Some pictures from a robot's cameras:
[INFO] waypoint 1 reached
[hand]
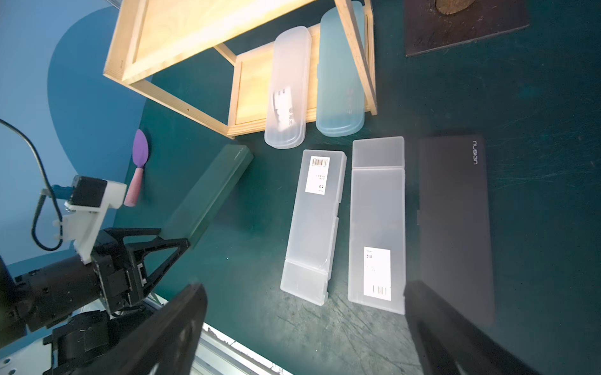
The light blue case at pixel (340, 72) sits 33.7 centimeters from the camera.
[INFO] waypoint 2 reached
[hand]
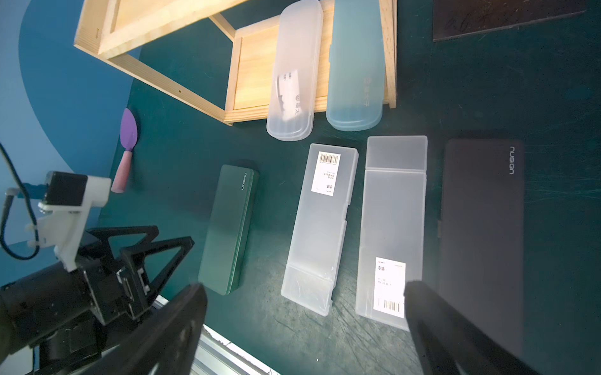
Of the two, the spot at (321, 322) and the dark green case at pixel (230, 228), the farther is the dark green case at pixel (230, 228).
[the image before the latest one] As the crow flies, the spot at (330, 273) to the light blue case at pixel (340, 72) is 29.2 centimeters.
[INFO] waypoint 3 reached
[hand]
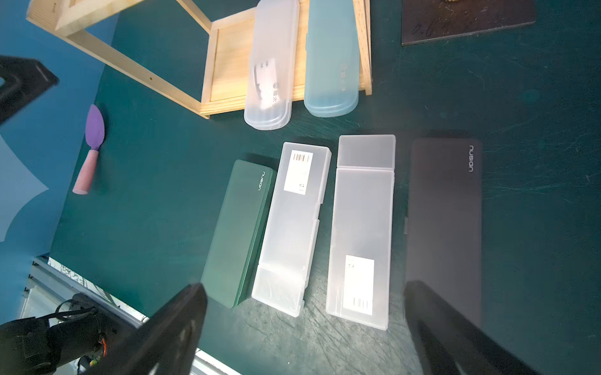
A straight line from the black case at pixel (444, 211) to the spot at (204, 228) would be 35.9 centimeters long.
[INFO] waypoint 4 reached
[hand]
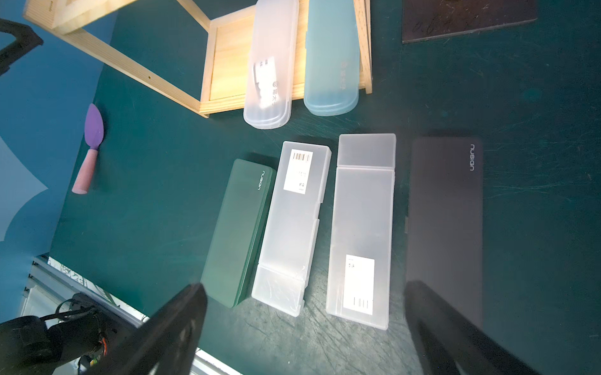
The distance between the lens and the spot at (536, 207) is 22.7 centimeters.
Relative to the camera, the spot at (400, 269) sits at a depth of 26.3 centimeters.
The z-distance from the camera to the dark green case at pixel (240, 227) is 32.6 centimeters.
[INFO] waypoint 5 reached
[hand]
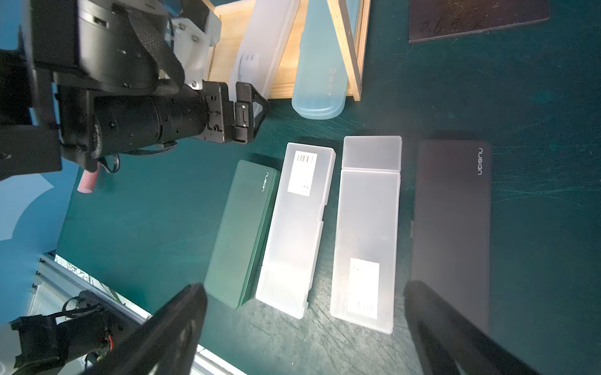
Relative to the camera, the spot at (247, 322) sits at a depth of 32.8 centimeters.
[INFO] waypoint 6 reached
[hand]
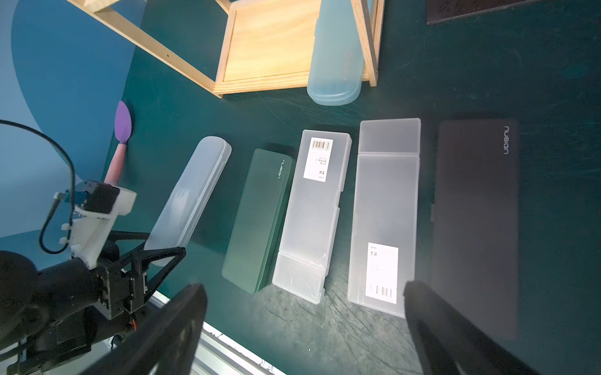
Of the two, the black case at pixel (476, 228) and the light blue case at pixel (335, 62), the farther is the light blue case.
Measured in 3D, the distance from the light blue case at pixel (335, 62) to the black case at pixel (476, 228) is 25.0 centimeters.
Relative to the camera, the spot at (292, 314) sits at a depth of 31.1 centimeters.
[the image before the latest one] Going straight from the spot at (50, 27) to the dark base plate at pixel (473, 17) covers 41.6 centimeters.
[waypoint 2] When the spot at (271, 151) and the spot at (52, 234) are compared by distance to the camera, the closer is the spot at (52, 234).
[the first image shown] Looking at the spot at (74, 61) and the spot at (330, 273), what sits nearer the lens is the spot at (330, 273).
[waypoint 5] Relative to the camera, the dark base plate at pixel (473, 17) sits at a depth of 26.6 centimeters.
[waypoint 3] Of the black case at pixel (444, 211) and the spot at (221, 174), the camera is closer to the black case at pixel (444, 211).
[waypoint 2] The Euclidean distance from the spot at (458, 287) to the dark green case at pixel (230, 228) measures 32.4 centimeters.
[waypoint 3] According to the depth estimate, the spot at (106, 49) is 25.3 centimeters from the camera.
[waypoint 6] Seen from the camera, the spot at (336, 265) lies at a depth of 29.6 centimeters.
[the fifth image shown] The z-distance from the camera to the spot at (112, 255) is 45.9 centimeters.
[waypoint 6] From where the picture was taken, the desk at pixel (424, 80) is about 27.8 centimeters away.
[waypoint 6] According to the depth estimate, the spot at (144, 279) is 28.4 centimeters from the camera.
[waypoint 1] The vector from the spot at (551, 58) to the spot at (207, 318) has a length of 63.5 centimeters.
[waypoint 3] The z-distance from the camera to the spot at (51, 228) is 54.1 centimeters.
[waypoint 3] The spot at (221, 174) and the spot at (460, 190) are 34.9 centimeters apart.
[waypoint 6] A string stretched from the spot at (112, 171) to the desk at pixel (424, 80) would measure 67.5 centimeters.
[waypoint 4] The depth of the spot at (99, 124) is 52.5 centimeters.
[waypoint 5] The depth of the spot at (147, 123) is 19.2 centimeters.
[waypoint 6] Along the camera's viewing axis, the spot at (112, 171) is 51.9 centimeters out.
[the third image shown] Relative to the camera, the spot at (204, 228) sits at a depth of 37.6 centimeters.
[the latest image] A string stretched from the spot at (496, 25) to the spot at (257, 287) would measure 44.3 centimeters.
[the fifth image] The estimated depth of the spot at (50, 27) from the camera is 12.9 centimeters.
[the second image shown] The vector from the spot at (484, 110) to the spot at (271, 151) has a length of 30.2 centimeters.
